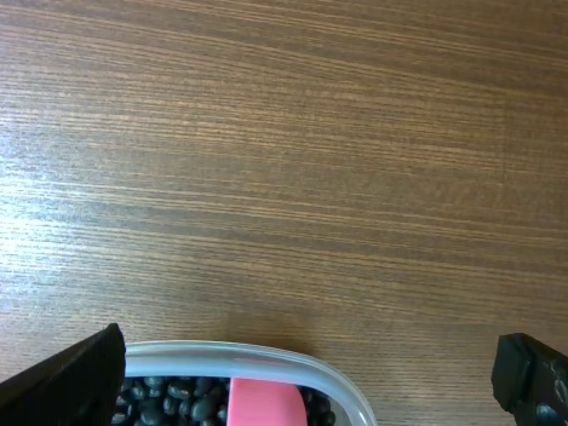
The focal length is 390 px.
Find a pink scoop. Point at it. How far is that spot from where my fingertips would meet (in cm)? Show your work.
Where the fingertips would meet: at (314, 351), depth ≈ 9.5 cm
Pink scoop: at (264, 402), depth ≈ 17.1 cm
Forward = object depth - fingertip depth = 17.1 - 9.5 = 7.6 cm
Right of the fingertips ≈ -2.2 cm
Down from the fingertips ≈ 5.0 cm
Distance = √(forward² + right² + down²) = √(7.6² + (-2.2)² + 5.0²) = 9.4 cm
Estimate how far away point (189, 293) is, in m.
0.236
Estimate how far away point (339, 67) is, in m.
0.252
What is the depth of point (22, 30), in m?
0.241
